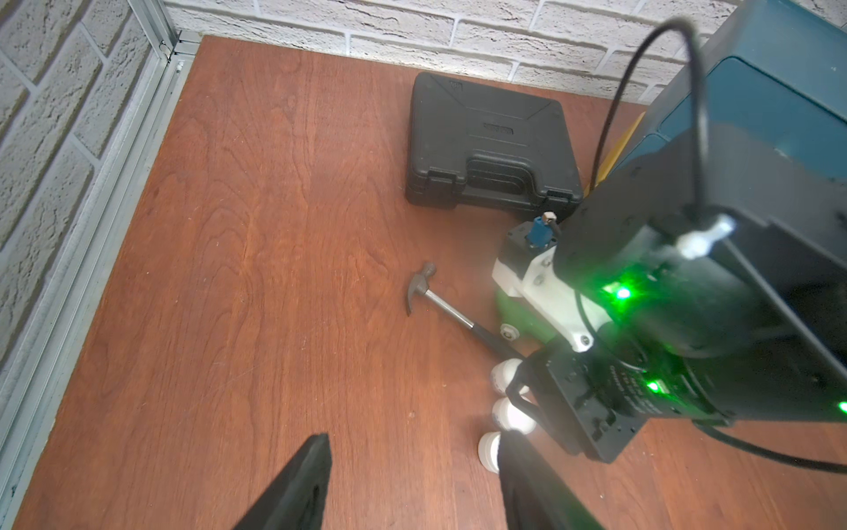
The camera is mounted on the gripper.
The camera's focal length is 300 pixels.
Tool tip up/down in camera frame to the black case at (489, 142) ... up
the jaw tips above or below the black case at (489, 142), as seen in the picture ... below
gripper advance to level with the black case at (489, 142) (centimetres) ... 36
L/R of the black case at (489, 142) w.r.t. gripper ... right
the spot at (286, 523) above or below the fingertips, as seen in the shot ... below
